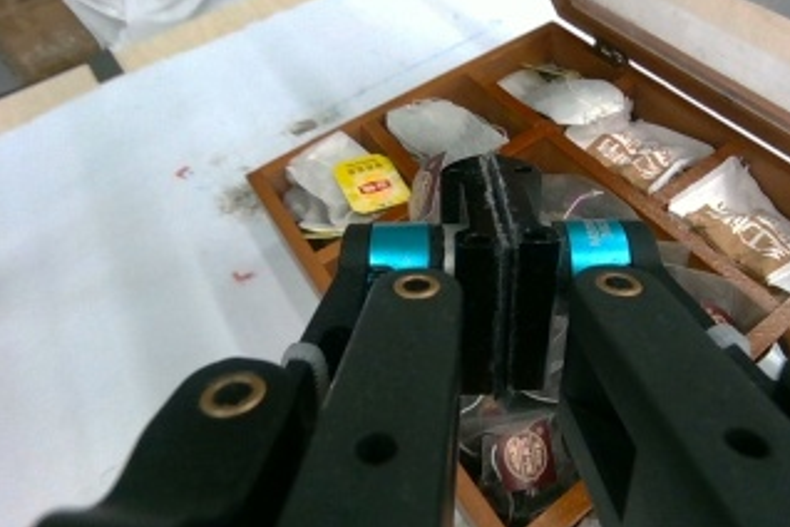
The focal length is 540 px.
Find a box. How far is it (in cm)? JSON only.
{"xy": [31, 28], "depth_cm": 143.7}
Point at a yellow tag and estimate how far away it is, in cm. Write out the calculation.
Pixel: (371, 182)
Edge pixels: (343, 192), (397, 174)
Span in pixels = sqrt((397 - 343)^2 + (192 - 174)^2) = 57 px
Actual span: about 2.6 cm
Distance = focal length * actual span / span in pixels = 540 * 2.6 / 57 = 24.6 cm
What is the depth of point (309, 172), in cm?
24.9
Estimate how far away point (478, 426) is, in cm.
18.3
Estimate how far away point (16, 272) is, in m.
0.297
